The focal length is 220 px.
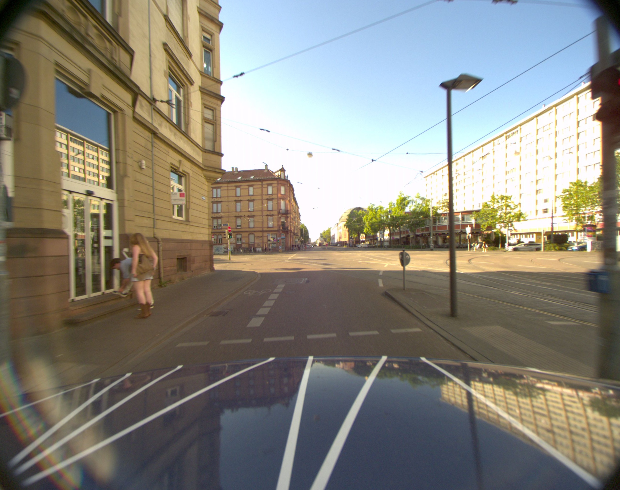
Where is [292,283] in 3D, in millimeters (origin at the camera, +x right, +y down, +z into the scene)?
(-791, 1529, 9218)

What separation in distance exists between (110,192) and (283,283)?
6.19 m

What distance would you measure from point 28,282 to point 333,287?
796 centimetres

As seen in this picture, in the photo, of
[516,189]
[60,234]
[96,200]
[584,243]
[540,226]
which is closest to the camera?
[60,234]

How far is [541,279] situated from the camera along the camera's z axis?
11792mm

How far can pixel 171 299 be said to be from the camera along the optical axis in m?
6.46

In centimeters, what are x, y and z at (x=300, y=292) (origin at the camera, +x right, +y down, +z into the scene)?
(-36, 154, 736)

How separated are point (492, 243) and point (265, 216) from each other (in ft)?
175

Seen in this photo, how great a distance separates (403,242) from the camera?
234ft

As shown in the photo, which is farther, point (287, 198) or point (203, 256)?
point (287, 198)

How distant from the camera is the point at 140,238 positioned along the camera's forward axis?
6.99 m

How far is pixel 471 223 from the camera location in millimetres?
45360

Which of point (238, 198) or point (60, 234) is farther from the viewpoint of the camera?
point (238, 198)

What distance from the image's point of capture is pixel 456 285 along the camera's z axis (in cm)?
970

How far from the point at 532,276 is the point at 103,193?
1998 centimetres

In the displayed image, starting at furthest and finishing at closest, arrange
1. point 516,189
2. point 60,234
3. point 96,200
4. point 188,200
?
1. point 516,189
2. point 188,200
3. point 96,200
4. point 60,234

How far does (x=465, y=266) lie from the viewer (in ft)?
60.9

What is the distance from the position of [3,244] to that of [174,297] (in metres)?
3.79

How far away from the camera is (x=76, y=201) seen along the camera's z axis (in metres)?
4.42

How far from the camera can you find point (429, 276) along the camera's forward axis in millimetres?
12324

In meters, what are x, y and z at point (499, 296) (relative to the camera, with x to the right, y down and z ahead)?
(6.51, 1.71, 7.54)

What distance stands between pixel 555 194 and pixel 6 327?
291 feet

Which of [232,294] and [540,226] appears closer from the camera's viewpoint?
[232,294]
